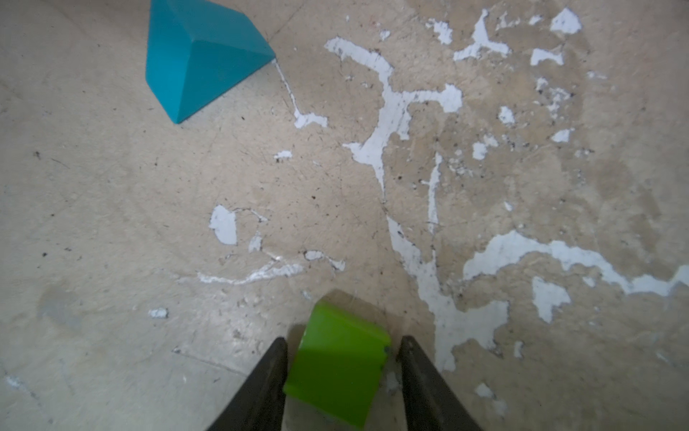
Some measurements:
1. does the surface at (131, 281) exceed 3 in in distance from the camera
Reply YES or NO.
YES.
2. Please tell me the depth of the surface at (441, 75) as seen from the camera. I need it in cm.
Around 11.8 cm.
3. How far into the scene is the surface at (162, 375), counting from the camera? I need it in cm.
Around 9.8 cm.
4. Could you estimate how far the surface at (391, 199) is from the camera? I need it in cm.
Around 10.9 cm.
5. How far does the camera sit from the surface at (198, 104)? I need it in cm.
Around 11.2 cm.
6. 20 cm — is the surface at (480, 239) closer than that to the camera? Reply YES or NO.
YES.
